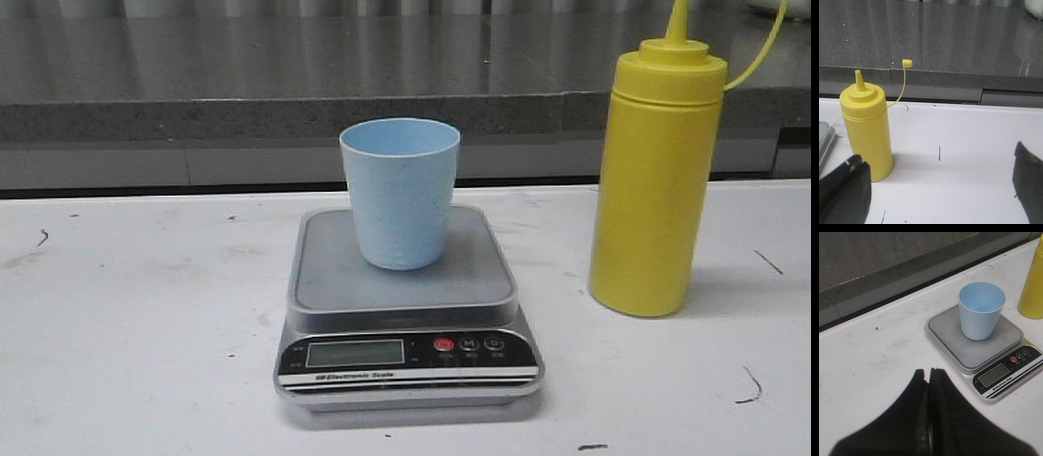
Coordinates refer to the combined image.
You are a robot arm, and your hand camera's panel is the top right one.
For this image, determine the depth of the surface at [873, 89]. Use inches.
Roughly 12.5 in.
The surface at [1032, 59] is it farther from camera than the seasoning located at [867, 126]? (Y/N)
Y
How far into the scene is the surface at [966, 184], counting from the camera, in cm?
Estimated at 40.7 cm.
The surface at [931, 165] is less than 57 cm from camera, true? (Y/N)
Y
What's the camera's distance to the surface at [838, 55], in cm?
Close to 57.5 cm.
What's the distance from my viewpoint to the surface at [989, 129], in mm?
Its depth is about 520 mm.
